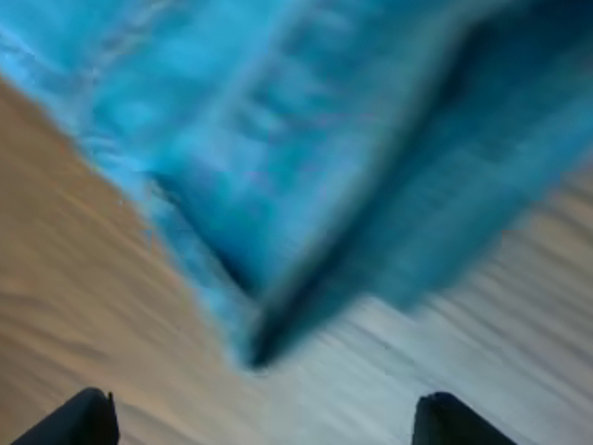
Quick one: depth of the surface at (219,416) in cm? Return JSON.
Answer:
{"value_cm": 25.0}
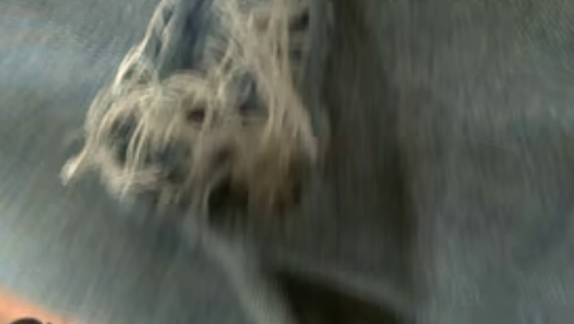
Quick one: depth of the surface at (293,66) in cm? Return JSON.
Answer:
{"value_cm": 12.3}
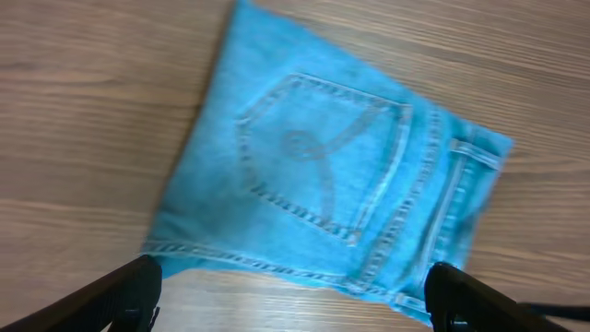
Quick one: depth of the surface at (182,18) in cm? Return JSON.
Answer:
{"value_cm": 27.3}
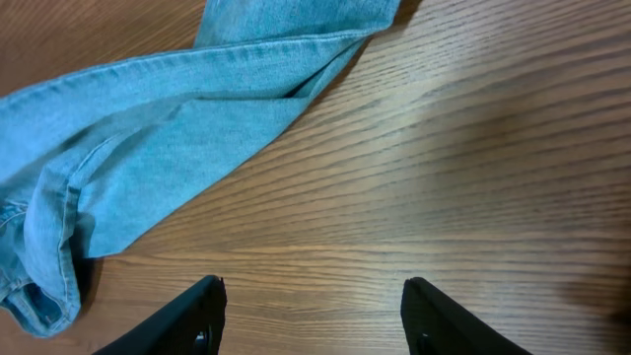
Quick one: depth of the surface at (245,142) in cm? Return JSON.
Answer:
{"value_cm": 29.8}
